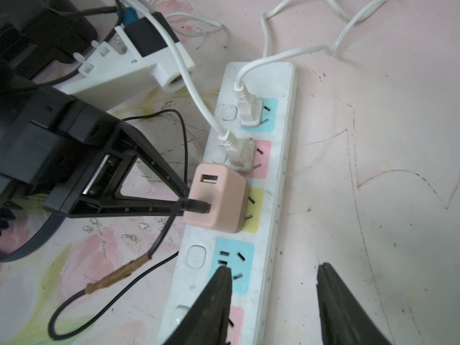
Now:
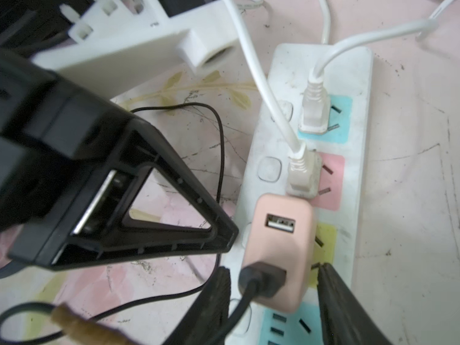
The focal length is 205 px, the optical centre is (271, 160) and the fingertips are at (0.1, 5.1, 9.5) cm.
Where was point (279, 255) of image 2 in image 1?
[207, 196]
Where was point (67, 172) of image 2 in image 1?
[78, 156]
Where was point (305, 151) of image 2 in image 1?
[230, 135]
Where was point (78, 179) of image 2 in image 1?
[86, 160]
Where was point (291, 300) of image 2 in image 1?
[211, 220]
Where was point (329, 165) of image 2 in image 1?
[260, 148]
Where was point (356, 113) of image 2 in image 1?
[280, 110]
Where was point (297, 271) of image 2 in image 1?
[217, 204]
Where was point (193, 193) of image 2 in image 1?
[162, 171]
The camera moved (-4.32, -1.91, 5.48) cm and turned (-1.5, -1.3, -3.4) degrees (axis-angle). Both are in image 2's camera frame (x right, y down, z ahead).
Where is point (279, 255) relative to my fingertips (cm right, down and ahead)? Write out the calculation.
Match in image 1: (207, 196)
Lens distortion: small
With the camera's turn undone = (207, 196) rotated by (1.5, 1.3, 3.4) degrees = (210, 187)
Parallax in x = 210 - 279 = -69 px
Pixels from centre = 210 - 271 = -61 px
Depth = (focal length · move right - pixels from centre · move ahead) / parallax = (205 · (-4.32) - (-61) · 5.48) / (-69) = (-885.6 - (-334.28)) / (-69) = -551.32 / (-69) = 8.0 cm
Right of the camera ≈ 0.3 cm
Down from the camera ≈ 3.5 cm
From the fingertips = (right, down, depth) - fingertips = (0.3, 3.5, 8.0) - (0.1, 5.1, 9.5) = (0.2, -1.6, -1.5) cm
Between the fingers? no
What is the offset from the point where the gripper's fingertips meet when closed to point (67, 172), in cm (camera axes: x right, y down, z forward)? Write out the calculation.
Match in image 1: (78, 156)
Lens distortion: small
With the camera's turn undone = (78, 156) rotated by (1.5, 1.3, 3.4) degrees = (87, 140)
Parallax in y = 140 - 172 = -32 px
Pixels from centre = 140 - 160 = -20 px
Depth = (focal length · move down - pixels from centre · move ahead) / parallax = (205 · (-1.91) - (-20) · 5.48) / (-32) = (-391.55 - (-109.6)) / (-32) = -281.95 / (-32) = 8.8 cm
Right of the camera = (x - centre x) · depth / focal length = (67 - 271) · 8.8 / 205 = -8.8 cm
Down from the camera = (y - centre y) · depth / focal length = (172 - 160) · 8.8 / 205 = 0.5 cm
From the fingertips = (right, down, depth) - fingertips = (-8.8, 0.5, 8.8) - (0.1, 5.1, 9.5) = (-8.9, -4.6, -0.7) cm
Between the fingers? no
